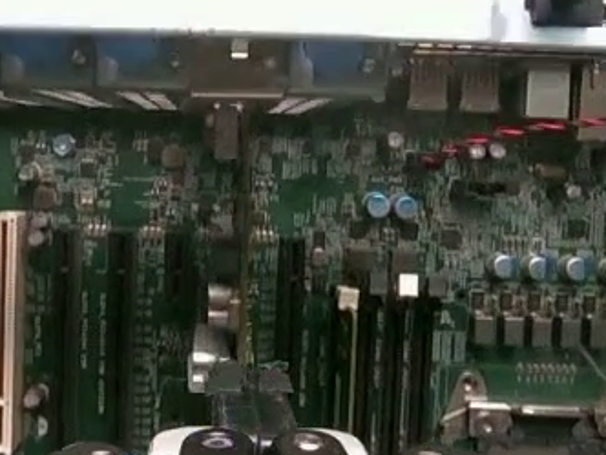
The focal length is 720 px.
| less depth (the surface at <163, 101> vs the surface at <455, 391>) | the surface at <163, 101> |
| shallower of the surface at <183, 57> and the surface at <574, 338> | the surface at <183, 57> |
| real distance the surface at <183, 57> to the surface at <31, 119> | 125 millimeters |
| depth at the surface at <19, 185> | 251 millimeters |
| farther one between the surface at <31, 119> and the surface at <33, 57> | the surface at <31, 119> |
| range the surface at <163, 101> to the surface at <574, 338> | 173 millimeters |
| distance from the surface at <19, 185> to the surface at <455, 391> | 177 millimeters |
